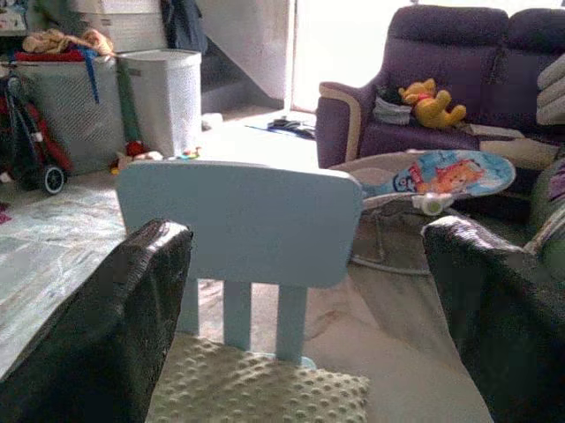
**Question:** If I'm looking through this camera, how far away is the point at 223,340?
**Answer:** approx. 56.2 cm

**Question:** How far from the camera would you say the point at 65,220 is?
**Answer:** approx. 135.6 cm

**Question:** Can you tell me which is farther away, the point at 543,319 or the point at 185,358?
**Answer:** the point at 185,358

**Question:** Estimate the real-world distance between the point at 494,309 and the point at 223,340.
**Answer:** approx. 54.2 cm

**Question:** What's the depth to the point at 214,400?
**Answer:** approx. 48.6 cm

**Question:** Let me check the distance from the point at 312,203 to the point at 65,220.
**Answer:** approx. 123.6 cm

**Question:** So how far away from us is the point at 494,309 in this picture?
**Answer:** approx. 7.2 cm

